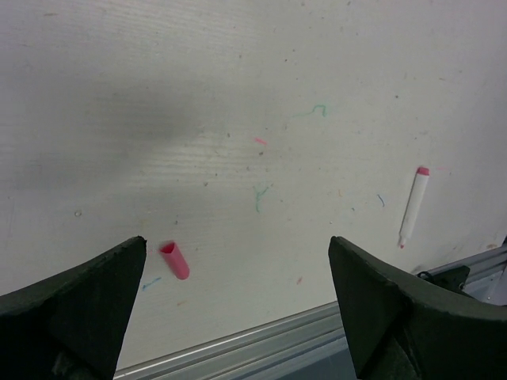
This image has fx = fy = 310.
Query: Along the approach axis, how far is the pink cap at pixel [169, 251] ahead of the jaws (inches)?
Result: 1.7 inches
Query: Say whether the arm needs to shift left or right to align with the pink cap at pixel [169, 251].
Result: left
